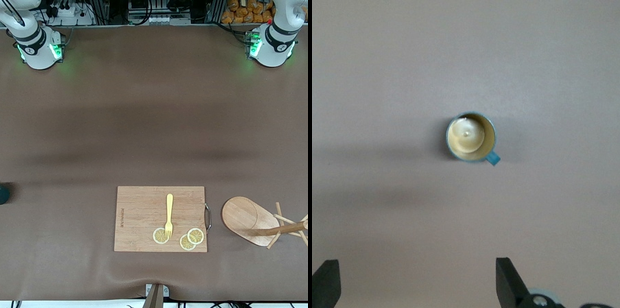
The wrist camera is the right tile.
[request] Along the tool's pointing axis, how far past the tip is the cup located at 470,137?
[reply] Approx. 37.5 cm.
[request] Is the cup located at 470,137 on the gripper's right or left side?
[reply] The answer is right.
